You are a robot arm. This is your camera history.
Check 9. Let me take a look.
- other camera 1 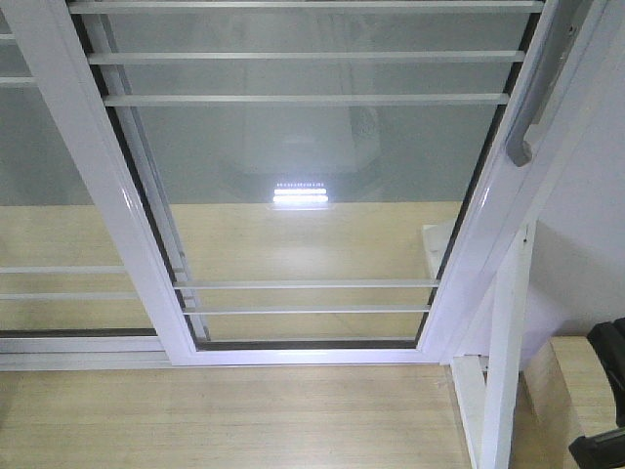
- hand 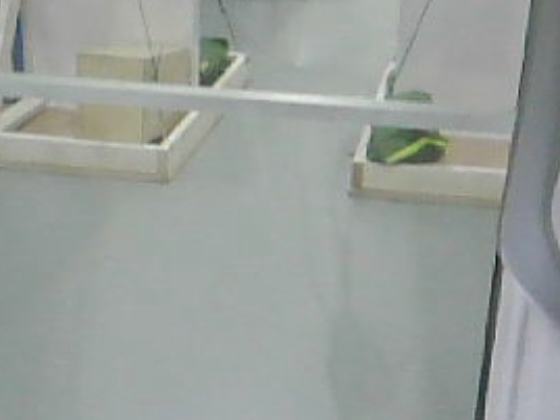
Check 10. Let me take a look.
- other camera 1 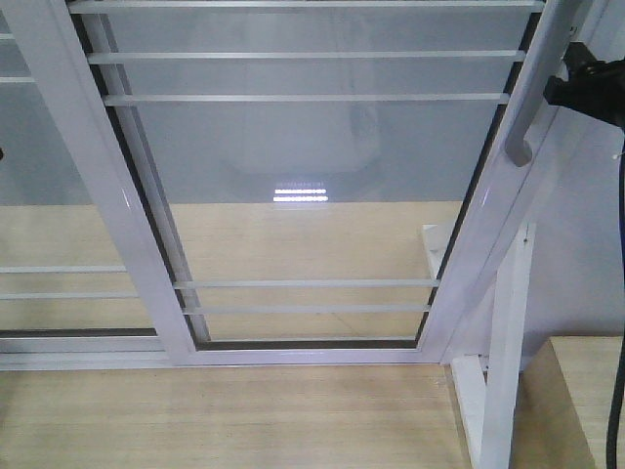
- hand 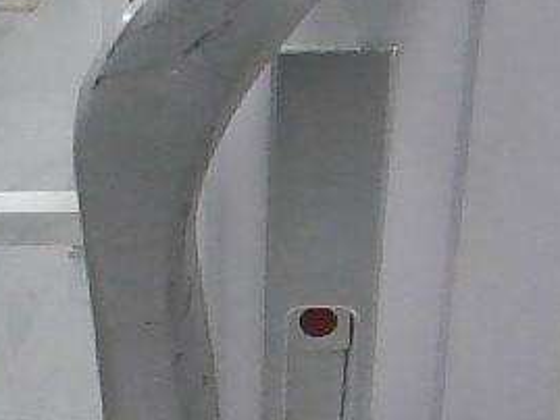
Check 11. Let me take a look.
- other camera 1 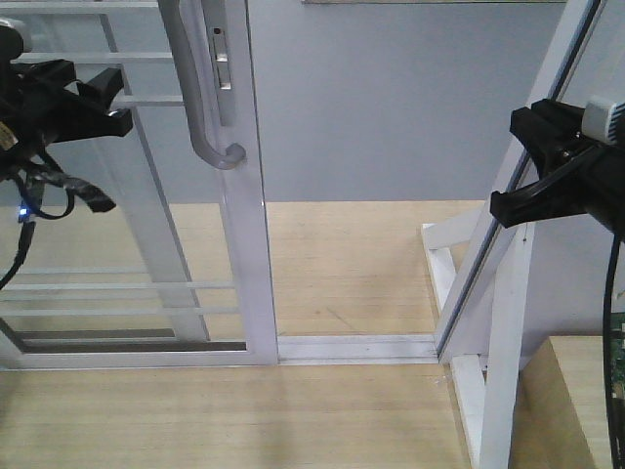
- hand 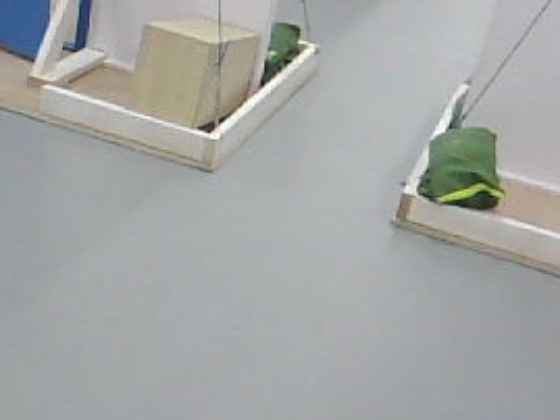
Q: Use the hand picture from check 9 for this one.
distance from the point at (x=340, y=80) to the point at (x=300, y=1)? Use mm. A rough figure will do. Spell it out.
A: Forty-two millimetres
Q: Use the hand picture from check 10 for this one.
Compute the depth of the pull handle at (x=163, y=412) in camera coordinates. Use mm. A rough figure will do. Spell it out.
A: Two hundred millimetres
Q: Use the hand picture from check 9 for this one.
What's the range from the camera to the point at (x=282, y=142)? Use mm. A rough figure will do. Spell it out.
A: Five hundred twenty-two millimetres
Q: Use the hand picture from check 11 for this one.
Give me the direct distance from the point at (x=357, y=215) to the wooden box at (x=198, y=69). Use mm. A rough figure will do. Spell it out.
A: Five hundred sixty-two millimetres
